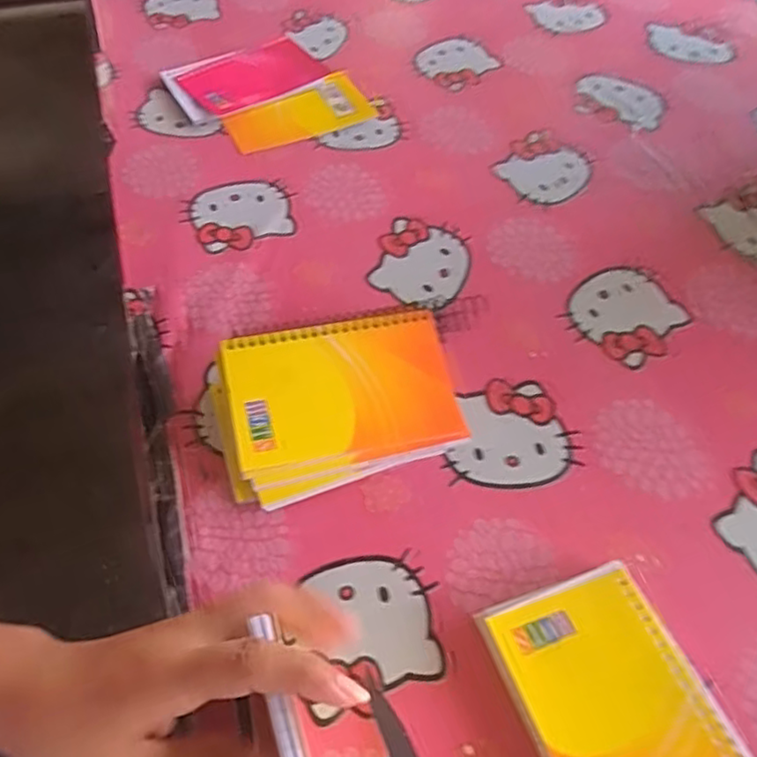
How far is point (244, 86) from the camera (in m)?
0.608
